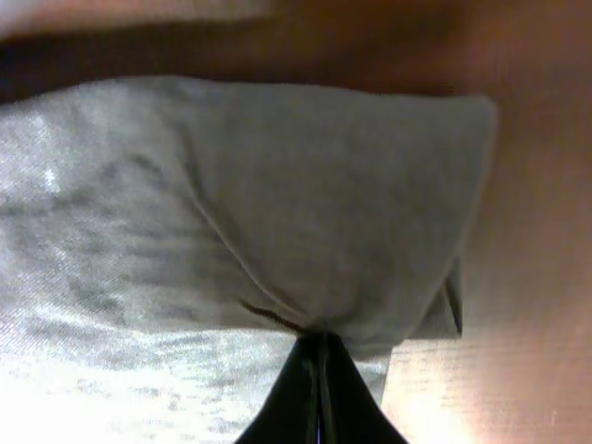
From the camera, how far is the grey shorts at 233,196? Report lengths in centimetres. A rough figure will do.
9

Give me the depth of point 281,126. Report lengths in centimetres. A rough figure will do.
9

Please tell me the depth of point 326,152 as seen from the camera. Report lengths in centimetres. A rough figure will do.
9

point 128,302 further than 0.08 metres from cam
yes

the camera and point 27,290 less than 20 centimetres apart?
yes

